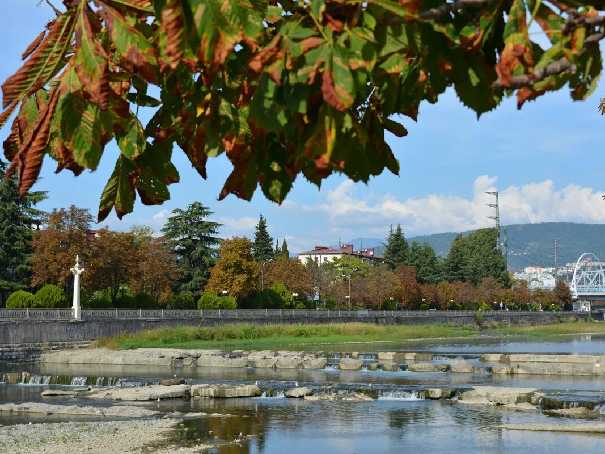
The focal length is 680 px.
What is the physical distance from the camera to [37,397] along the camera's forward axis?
2664 centimetres

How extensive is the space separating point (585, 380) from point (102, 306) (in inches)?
1463

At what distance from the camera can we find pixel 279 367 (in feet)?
120

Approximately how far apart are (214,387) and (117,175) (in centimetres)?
2505

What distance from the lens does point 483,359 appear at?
3843 centimetres

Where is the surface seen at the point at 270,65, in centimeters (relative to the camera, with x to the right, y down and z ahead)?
(-8, -43, 181)

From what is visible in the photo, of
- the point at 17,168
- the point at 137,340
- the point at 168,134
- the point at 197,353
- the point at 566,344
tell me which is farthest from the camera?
the point at 566,344

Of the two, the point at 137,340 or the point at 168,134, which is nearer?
the point at 168,134

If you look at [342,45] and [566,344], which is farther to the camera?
[566,344]

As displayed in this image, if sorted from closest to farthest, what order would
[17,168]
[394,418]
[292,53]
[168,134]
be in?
[292,53] → [17,168] → [168,134] → [394,418]

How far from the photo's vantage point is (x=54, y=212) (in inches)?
2071

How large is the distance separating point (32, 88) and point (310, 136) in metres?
0.90

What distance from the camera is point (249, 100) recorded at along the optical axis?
2280mm

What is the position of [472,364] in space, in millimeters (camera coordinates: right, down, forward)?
(9352, 7554, 37563)

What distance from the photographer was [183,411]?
2314 centimetres

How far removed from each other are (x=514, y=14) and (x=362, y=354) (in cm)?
4170

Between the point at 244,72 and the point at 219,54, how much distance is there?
48 centimetres

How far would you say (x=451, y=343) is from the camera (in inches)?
2326

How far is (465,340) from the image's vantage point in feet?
213

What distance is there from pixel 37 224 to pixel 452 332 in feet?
144

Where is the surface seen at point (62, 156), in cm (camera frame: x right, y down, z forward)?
(-76, -22, 218)

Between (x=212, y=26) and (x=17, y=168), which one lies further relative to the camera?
(x=17, y=168)

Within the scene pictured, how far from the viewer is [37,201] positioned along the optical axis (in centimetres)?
5894
